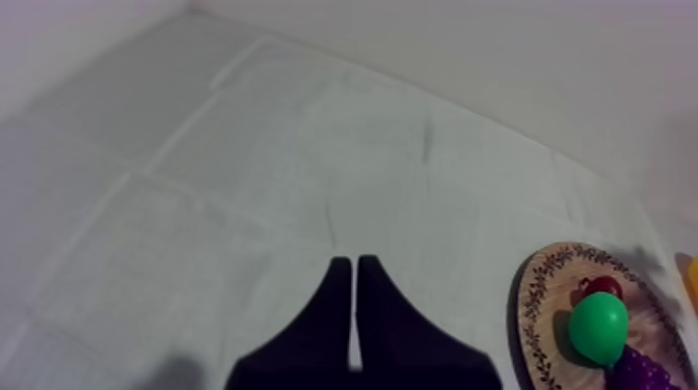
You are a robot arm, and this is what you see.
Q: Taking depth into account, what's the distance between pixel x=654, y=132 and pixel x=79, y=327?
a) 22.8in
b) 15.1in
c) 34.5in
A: c
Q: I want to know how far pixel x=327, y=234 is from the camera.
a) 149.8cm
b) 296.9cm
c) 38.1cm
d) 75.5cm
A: c
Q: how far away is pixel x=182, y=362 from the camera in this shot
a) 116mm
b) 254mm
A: b
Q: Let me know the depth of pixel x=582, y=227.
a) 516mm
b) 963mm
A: a
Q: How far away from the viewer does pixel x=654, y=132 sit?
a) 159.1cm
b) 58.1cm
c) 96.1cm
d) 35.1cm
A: b
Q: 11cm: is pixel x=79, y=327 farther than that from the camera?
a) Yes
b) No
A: a
